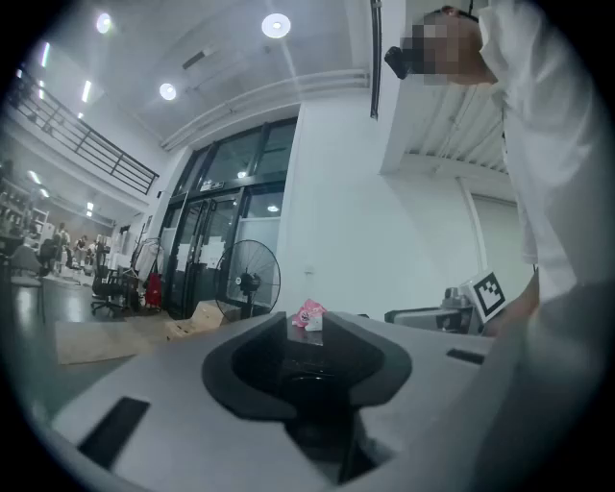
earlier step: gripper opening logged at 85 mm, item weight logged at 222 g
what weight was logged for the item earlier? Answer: 222 g
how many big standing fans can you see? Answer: there's one standing fan.
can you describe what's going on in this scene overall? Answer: it's a wide fisheye view of a big indoor workspace with white walls, dark-framed glass doors and an upper level with a railing. a gripper fills the bottom of the view with a small pink and white item just past it, and someone in a white top is close by on the right. there are also chairs, a fan and some cardboard in the background.
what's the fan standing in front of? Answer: the dark-framed glass doors
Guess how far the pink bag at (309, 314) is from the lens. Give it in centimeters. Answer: 75
